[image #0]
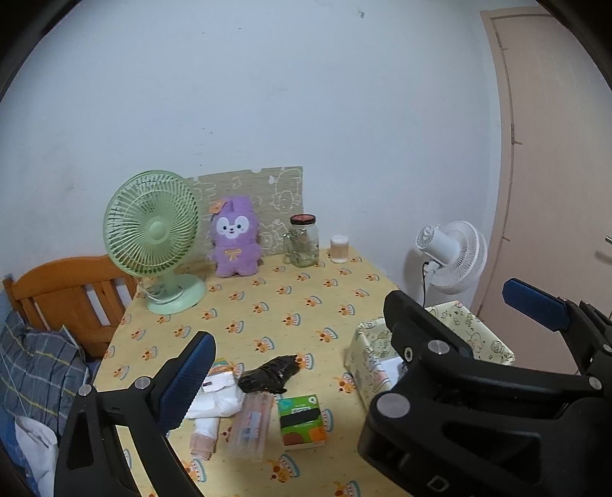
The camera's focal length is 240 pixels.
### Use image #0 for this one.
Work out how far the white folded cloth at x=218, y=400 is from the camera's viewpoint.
24.8cm

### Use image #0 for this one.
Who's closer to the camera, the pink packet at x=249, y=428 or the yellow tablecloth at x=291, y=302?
The pink packet

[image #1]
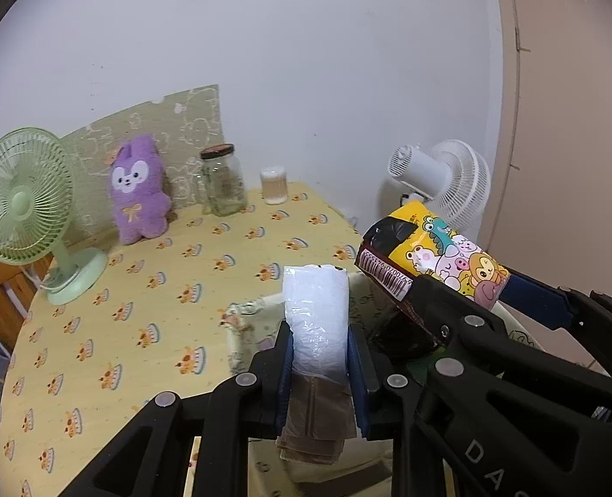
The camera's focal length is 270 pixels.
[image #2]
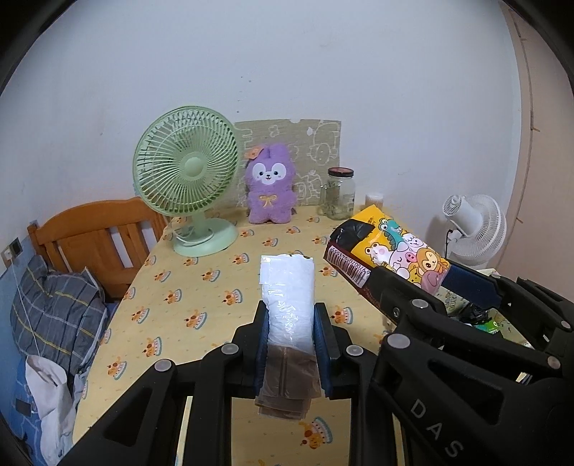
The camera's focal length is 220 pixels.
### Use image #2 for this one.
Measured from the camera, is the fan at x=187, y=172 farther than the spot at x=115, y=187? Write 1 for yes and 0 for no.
0

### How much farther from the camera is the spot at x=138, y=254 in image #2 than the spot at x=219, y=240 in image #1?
22.8cm

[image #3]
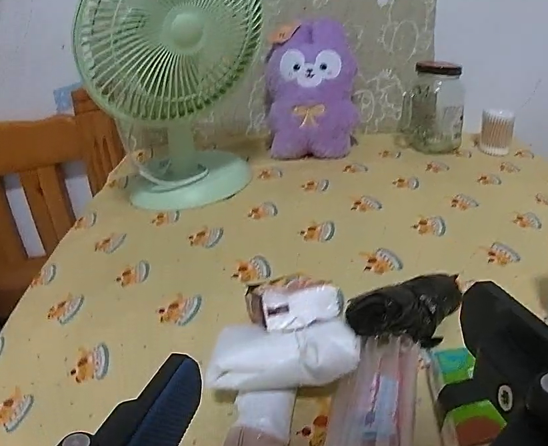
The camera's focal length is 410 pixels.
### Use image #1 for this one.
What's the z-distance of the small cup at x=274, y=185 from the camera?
54.8cm

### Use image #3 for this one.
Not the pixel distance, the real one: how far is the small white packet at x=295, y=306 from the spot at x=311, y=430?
7.6cm

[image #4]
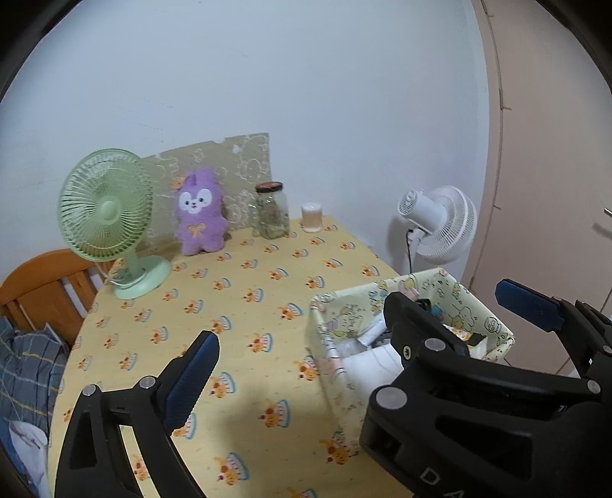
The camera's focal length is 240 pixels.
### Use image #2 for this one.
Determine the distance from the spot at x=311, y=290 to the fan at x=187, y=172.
33.0cm

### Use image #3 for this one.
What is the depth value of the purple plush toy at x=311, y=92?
56.9cm

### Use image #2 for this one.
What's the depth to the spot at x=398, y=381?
5.0cm

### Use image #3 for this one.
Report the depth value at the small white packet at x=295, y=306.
24.8cm

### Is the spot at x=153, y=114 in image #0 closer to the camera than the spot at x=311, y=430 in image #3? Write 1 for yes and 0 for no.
0

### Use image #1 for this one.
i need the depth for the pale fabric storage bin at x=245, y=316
18.4cm

